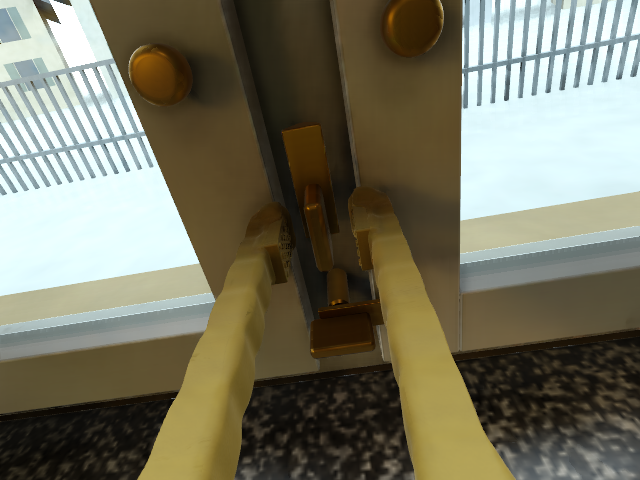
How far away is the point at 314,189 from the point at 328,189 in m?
0.01

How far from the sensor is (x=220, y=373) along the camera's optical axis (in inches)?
3.31

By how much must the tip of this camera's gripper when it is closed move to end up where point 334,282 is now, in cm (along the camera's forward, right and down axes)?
(6.5, 0.9, 3.6)

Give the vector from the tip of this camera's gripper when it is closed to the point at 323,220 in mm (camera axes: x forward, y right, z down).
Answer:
(-15, 1, 0)

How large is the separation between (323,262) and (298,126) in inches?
2.43

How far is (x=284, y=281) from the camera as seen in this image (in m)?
0.15

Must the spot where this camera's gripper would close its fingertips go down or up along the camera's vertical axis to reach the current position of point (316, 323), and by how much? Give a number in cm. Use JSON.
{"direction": "down", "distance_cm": 5.7}

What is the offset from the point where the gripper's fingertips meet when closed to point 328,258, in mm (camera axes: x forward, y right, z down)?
(-7, 3, 17)

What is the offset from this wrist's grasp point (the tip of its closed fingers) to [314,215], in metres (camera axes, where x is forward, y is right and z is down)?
(-0.018, -0.003, -0.002)

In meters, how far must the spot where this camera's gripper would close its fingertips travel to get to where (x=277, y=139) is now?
0.07

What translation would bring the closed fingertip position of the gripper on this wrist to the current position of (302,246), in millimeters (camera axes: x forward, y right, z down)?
(71, -12, 13)

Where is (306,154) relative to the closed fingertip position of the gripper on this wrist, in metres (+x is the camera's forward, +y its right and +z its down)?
(-0.006, -0.007, -0.030)

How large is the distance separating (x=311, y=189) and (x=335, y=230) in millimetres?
30

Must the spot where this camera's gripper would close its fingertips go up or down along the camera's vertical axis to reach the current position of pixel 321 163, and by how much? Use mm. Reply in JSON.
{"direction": "up", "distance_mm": 27}

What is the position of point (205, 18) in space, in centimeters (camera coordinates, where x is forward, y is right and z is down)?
(14.9, -4.7, -9.0)

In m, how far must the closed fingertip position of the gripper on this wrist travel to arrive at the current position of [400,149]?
0.05

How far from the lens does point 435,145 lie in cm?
17.7

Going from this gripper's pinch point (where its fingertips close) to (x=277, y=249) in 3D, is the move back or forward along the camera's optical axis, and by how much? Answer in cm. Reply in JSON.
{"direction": "back", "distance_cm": 3.4}

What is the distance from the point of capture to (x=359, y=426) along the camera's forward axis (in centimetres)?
26.4

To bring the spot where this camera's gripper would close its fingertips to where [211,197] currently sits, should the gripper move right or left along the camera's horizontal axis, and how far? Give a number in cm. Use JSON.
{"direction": "left", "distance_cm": 5.6}
